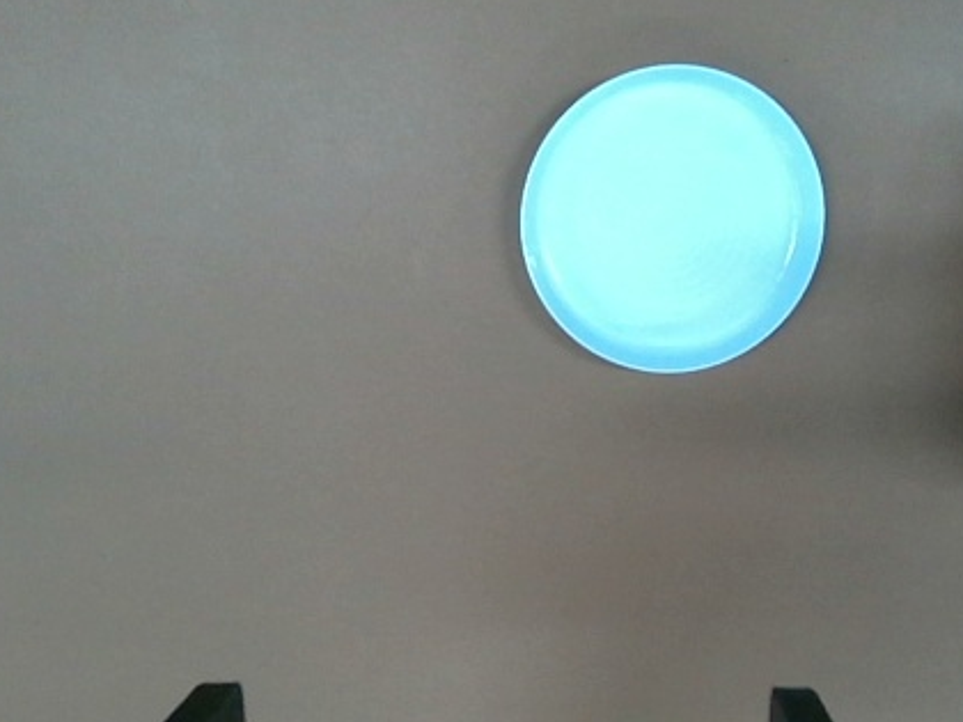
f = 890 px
the blue plate at [675, 195] measured width ... 18.6 centimetres
the blue plate at [675, 195] z-depth ... 55.5 centimetres
